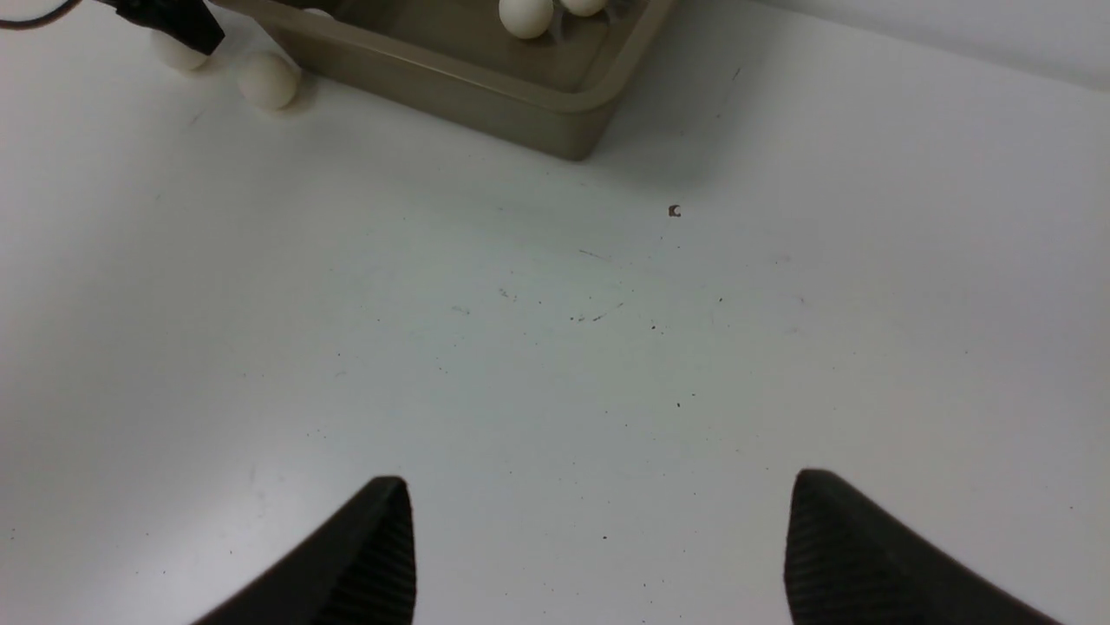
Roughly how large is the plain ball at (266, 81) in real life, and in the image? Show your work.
True size ≈ 4.0 cm
Edge pixels: (248, 100), (286, 62)
Apparent size = √((286 − 248)² + (100 − 62)²) = 54 px
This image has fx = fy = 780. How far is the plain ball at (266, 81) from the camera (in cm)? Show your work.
Depth = focal length × true size ÷ apparent size = 780 × 4.0 ÷ 54 = 57.8 cm
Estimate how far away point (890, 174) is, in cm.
53.1
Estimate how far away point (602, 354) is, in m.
0.481
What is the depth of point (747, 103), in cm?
56.5
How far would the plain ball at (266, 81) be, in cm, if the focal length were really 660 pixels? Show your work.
Depth = focal length × true size ÷ apparent size = 660 × 4.0 ÷ 54 = 48.9 cm
